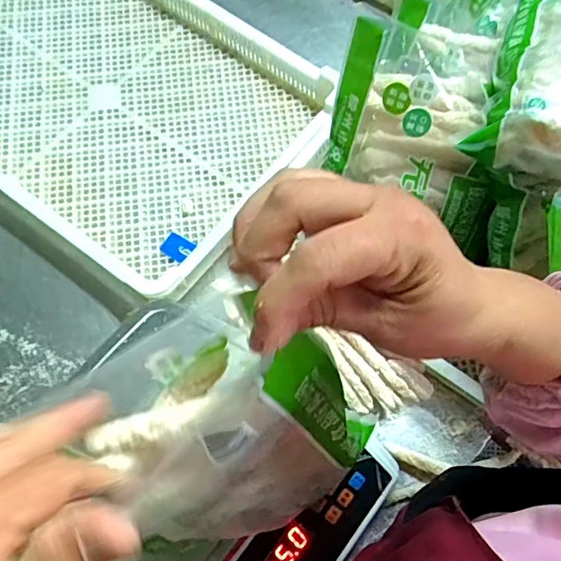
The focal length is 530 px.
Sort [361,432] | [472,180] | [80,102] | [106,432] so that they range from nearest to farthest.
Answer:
[106,432]
[361,432]
[472,180]
[80,102]

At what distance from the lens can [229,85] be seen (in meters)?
0.823

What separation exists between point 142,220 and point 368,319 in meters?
0.558

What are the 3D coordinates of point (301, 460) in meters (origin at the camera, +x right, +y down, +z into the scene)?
(0.015, 0.121, 0.347)

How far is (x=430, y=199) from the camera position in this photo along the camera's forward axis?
0.532m

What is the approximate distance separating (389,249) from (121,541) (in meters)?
0.145

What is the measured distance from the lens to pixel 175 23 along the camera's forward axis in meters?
0.880

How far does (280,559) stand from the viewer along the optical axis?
0.512m

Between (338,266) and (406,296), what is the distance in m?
0.041

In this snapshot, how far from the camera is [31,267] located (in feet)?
2.412

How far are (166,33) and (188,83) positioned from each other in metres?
0.104

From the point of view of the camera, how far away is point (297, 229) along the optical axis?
23.2cm

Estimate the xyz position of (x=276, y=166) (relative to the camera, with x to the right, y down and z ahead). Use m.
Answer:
(-0.001, -0.151, 0.739)

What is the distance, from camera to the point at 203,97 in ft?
2.688

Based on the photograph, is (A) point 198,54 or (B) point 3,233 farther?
(A) point 198,54

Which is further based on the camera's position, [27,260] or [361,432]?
[27,260]

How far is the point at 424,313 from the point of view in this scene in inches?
9.29

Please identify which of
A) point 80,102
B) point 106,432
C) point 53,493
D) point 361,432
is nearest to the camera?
point 53,493

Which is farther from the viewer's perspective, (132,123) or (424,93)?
(132,123)

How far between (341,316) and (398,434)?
1.380ft

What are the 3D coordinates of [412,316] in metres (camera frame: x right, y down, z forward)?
(0.061, 0.017, 0.237)

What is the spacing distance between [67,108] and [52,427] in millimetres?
686

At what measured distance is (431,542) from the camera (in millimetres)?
319
